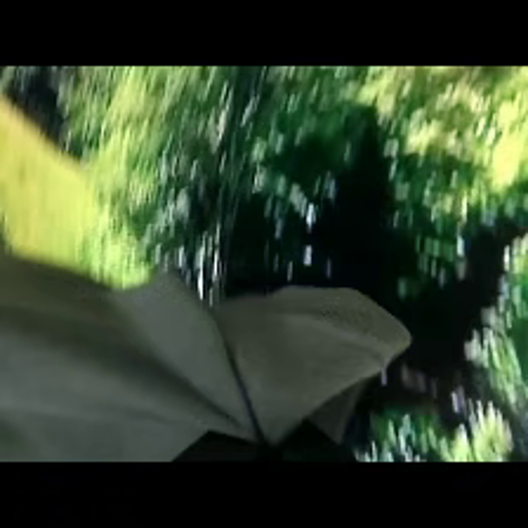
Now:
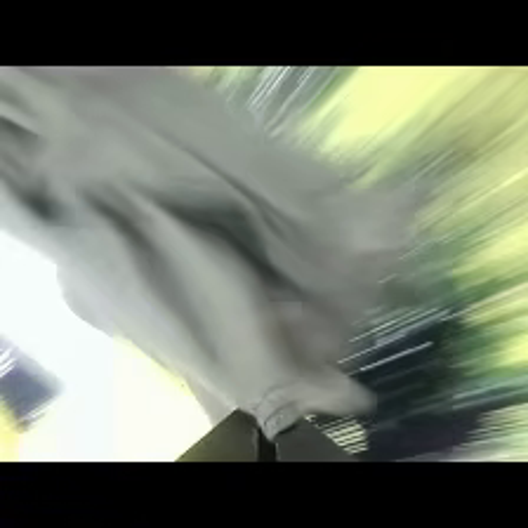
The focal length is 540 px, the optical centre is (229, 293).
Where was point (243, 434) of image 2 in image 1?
on the gripper
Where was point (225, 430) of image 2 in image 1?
on the gripper
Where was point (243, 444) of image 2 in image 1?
on the gripper
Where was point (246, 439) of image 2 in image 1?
on the gripper
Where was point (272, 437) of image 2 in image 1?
on the gripper
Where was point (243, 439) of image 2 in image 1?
on the gripper
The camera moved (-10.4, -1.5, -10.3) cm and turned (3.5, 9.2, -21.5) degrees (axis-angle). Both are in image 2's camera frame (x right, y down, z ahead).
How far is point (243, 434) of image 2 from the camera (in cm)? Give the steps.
In image 1: it moves with the camera, so can't triangulate
Depth ≈ 12.7 cm
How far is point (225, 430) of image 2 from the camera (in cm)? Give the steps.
In image 1: it moves with the camera, so can't triangulate
Depth ≈ 13.0 cm
